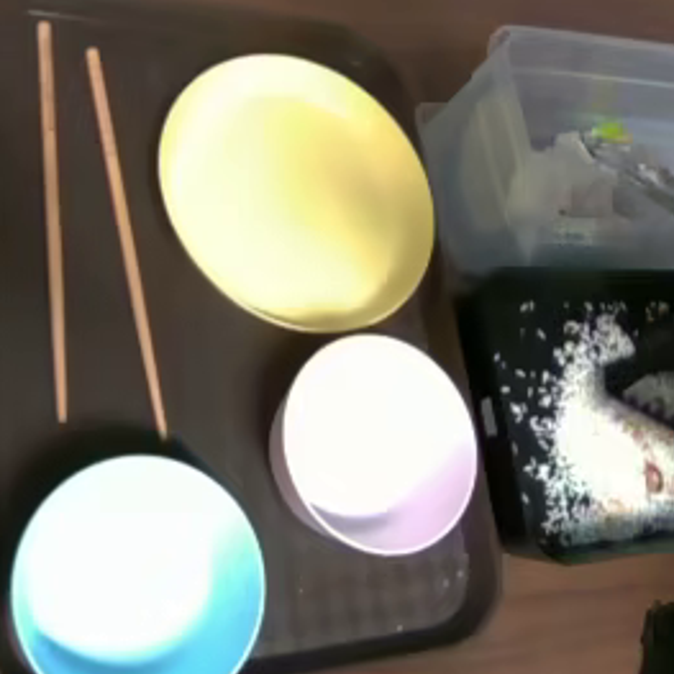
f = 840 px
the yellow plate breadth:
18.5 centimeters
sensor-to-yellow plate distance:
52.6 centimeters
